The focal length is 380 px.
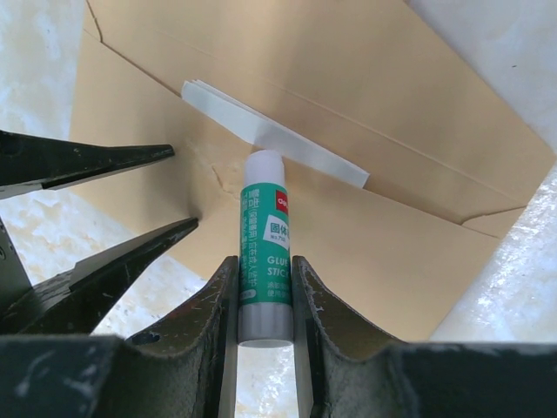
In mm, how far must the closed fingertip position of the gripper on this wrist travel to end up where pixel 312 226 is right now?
32

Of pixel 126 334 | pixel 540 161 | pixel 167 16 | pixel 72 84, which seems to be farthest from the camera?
pixel 126 334

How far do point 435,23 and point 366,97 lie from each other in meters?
0.03

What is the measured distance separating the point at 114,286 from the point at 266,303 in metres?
0.07

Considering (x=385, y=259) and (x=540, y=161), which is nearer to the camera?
(x=540, y=161)

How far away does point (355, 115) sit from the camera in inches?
5.88

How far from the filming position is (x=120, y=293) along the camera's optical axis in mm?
145

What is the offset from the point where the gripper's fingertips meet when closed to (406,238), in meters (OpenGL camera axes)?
(0.056, 0.010, -0.005)

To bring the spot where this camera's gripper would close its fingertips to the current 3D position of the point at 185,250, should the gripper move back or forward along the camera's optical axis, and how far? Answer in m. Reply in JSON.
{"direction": "forward", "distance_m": 0.059}

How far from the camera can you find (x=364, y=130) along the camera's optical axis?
14.9cm

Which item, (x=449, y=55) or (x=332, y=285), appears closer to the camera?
(x=449, y=55)

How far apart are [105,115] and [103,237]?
0.252 feet

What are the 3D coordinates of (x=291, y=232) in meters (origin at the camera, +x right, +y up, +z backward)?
(0.006, -0.011, -0.176)

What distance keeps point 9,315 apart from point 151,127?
4.17 inches

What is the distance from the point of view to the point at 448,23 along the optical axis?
12.8 centimetres

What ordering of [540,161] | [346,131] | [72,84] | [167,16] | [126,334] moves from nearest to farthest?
[540,161]
[346,131]
[167,16]
[72,84]
[126,334]

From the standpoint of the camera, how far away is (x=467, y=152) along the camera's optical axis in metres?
0.14

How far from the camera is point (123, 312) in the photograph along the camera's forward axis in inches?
9.72

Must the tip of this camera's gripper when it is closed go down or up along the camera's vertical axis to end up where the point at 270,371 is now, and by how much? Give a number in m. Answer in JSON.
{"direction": "down", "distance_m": 0.067}

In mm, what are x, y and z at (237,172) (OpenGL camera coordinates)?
(-20, 17, -180)

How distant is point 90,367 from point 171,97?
0.17 metres

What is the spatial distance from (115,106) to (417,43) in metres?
0.15

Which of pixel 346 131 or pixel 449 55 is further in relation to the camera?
pixel 346 131

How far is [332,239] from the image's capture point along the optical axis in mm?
168

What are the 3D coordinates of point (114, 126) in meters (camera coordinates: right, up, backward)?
(-0.090, 0.045, -0.205)

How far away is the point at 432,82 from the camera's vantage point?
13.5 cm

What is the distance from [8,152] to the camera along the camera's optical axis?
4.48 inches
